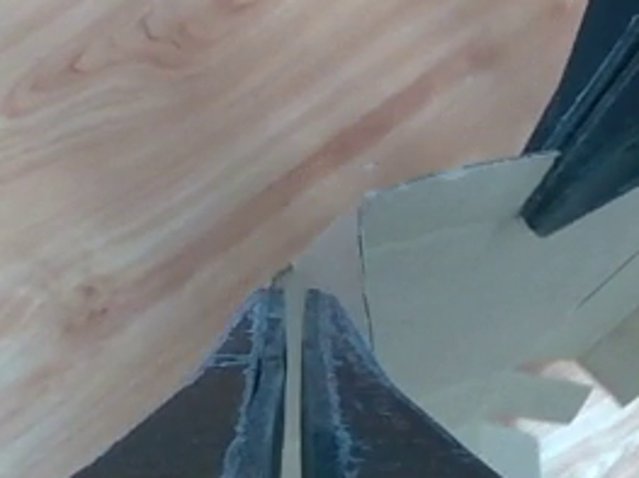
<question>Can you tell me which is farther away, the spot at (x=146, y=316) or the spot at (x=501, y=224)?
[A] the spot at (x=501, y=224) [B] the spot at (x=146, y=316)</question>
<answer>B</answer>
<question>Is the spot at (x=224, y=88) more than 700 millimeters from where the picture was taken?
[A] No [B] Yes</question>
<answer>A</answer>
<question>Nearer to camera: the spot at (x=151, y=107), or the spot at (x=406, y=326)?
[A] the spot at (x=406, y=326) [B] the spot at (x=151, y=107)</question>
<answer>A</answer>
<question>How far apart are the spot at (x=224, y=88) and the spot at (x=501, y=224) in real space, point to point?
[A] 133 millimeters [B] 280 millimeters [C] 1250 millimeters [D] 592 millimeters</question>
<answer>B</answer>
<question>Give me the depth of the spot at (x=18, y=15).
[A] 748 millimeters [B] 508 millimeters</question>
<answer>B</answer>
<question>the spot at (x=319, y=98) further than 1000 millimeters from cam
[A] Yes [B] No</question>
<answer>B</answer>
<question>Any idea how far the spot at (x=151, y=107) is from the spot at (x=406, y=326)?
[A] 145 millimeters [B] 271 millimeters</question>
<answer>B</answer>
